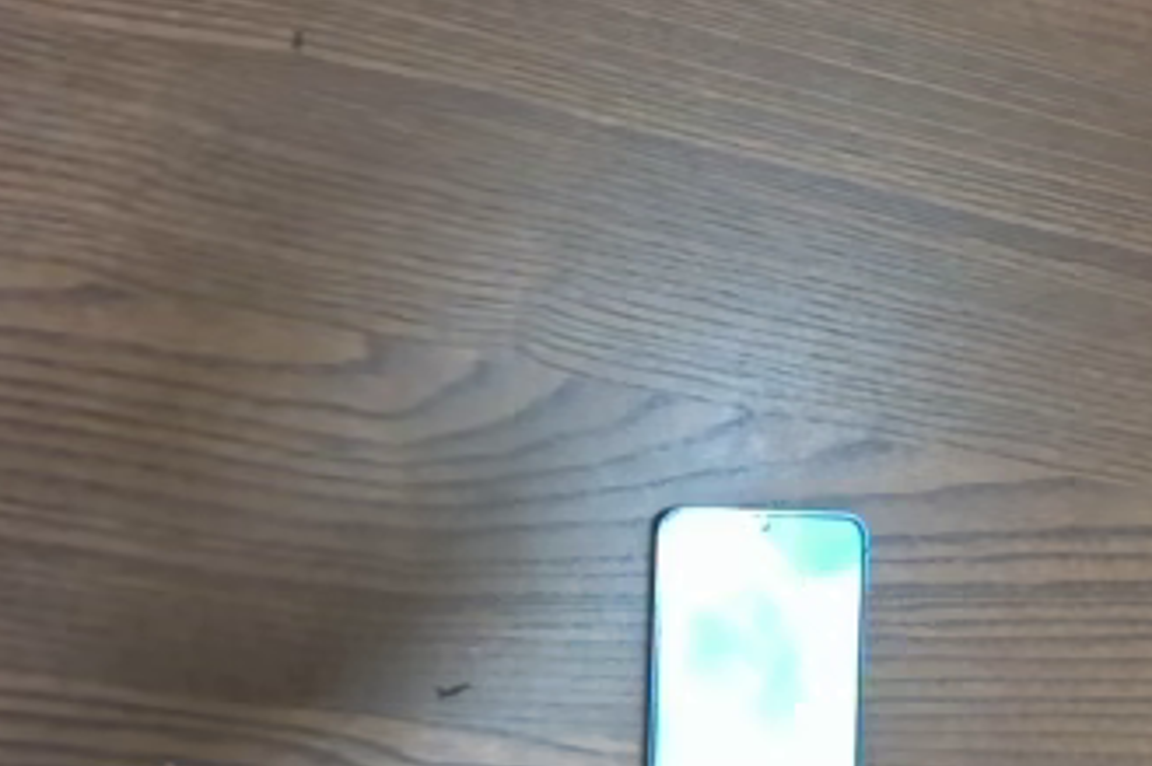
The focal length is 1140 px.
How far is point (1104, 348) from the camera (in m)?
0.44
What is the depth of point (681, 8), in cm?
40.4
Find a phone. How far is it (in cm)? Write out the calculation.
Location: (758, 571)
Edge pixels: (650, 740), (860, 746)
Span in pixels = √((860 − 650)² + (746 − 740)²) = 210 px
Actual span ≈ 7.4 cm
Depth = focal length × actual span ÷ span in pixels = 1140 × 7.4 ÷ 210 = 40.2 cm
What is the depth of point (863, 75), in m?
0.42
